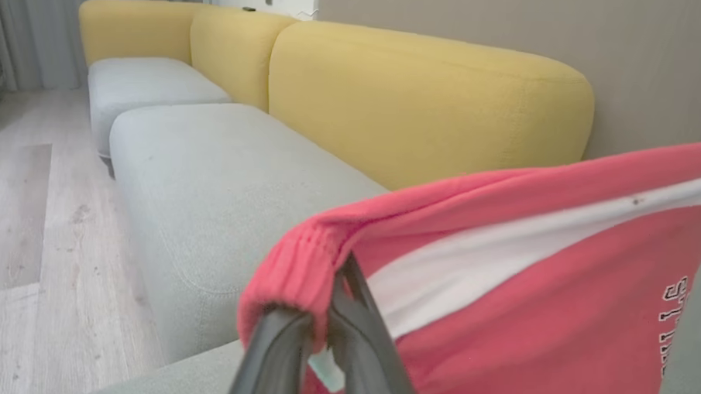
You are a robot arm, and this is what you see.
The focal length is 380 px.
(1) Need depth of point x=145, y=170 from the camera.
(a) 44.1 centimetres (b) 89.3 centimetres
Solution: b
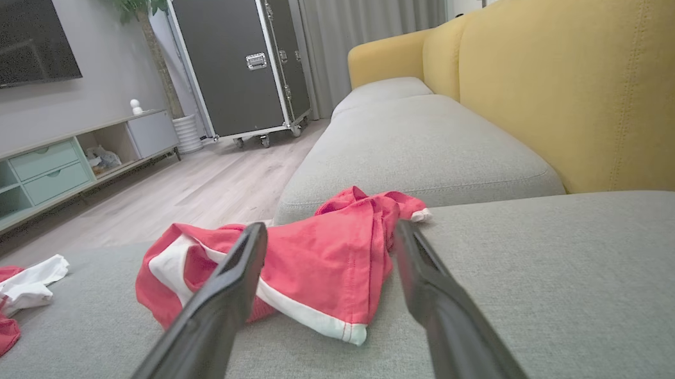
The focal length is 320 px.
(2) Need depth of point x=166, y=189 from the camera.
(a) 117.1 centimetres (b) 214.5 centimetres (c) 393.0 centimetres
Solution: b
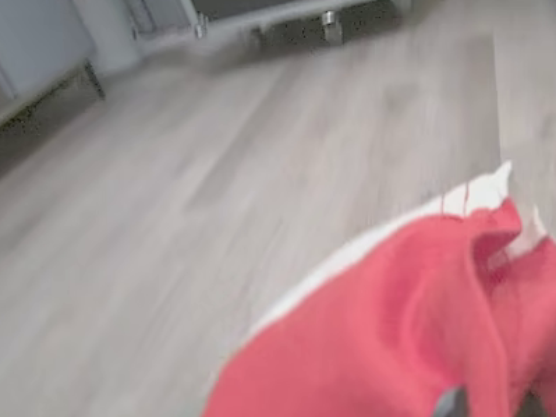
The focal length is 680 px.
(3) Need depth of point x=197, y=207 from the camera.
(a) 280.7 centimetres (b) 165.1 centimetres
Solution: b
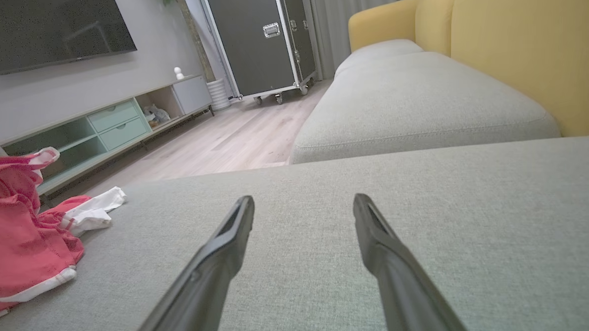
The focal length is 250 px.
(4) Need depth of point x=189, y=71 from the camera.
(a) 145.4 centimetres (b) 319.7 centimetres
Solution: b
